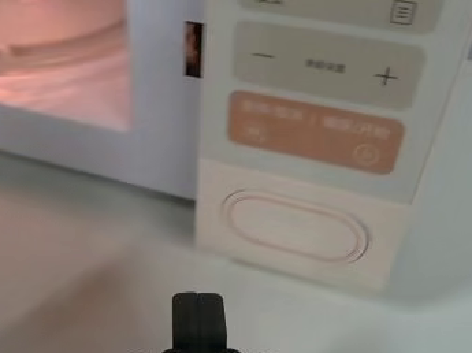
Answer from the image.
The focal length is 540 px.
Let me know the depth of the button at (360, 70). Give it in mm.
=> 168 mm
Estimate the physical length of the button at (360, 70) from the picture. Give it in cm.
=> 5.7 cm
